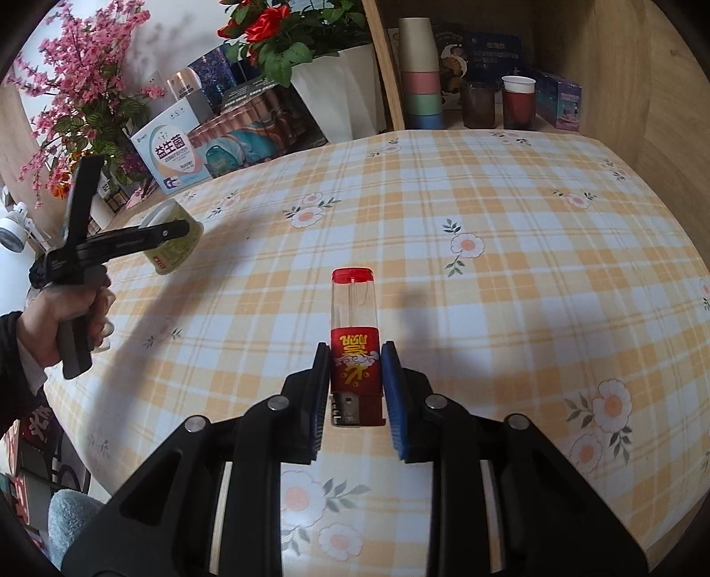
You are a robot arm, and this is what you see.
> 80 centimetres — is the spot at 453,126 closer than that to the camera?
Yes.
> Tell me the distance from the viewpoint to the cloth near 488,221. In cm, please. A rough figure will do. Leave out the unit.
23
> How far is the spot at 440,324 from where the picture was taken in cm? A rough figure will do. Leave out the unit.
18
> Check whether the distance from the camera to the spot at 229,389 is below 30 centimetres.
Yes.
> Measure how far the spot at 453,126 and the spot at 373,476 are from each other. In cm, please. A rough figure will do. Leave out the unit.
57
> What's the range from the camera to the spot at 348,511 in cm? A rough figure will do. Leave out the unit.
12
